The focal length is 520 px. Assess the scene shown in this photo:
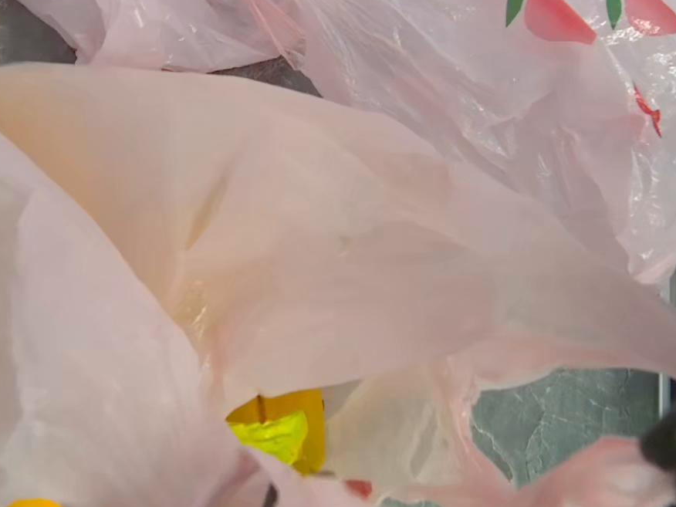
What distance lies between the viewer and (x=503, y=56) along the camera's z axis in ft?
1.15

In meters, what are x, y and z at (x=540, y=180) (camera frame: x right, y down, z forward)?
(0.137, -0.048, 0.369)

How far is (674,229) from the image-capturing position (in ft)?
1.15

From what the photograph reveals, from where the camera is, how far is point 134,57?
34.1 centimetres

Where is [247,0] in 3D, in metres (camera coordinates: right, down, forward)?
(-0.077, -0.202, 0.421)

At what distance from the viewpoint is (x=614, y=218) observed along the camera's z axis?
347mm

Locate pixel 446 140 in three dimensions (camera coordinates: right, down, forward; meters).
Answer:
(0.077, -0.078, 0.380)

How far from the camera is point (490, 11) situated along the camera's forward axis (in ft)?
1.14

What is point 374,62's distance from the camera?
1.223ft

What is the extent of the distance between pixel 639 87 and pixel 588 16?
55 mm

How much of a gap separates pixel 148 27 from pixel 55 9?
0.07m

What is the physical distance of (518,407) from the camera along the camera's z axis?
385 mm

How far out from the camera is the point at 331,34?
37.2cm

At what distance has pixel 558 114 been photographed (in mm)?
349
